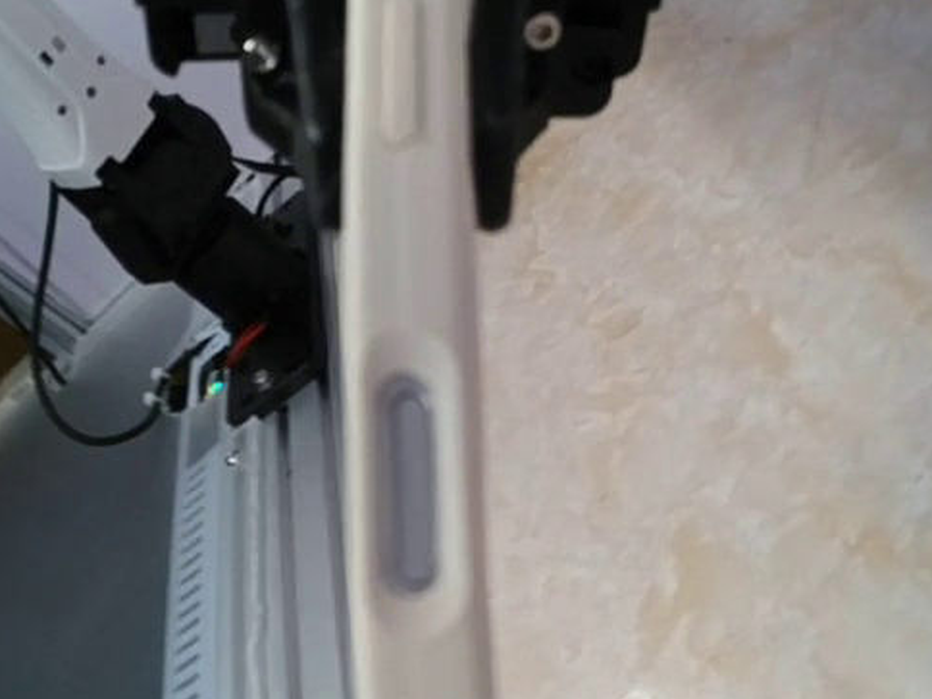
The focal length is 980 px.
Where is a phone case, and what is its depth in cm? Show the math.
Location: (407, 484)
Edge pixels: (342, 370), (479, 365)
Size in the image = √((479 − 342)² + (370 − 365)²) = 137 px
Real size ≈ 1.2 cm
Distance = focal length × real size / size in the image = 980 × 1.2 / 137 = 8.6 cm
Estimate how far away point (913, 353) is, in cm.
29.3
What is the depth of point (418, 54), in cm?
9.2
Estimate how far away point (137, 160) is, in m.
0.497
